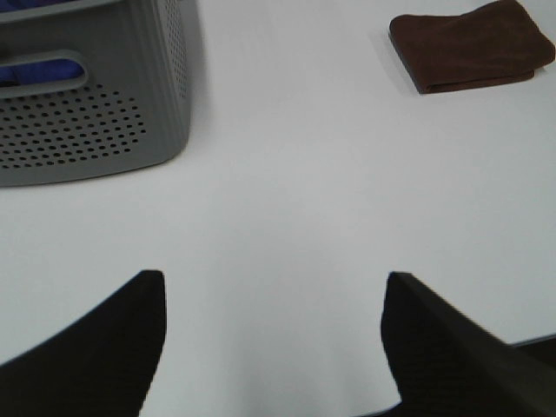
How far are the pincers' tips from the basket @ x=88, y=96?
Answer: Roughly 305 millimeters.
